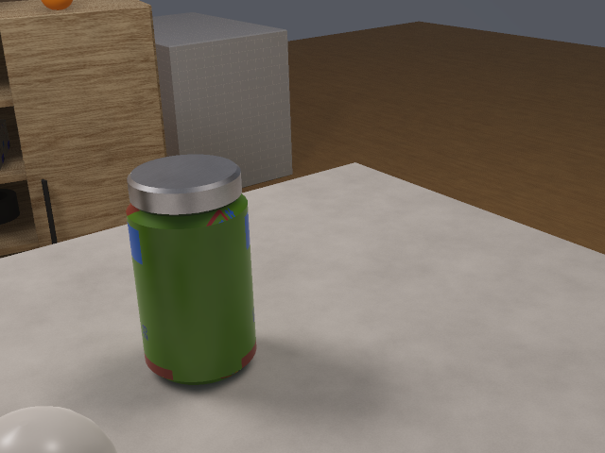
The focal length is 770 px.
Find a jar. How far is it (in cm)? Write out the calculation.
Pixel: (192, 267)
Endpoints: (180, 155), (208, 383)
Apparent span = √((208 - 180)² + (383 - 155)²) = 230 px
Actual span ≈ 12.6 cm
Depth = focal length × actual span / apparent span = 770 × 12.6 / 230 = 42.2 cm
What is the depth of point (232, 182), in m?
0.393
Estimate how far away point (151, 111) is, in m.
1.586
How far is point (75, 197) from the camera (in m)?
1.582
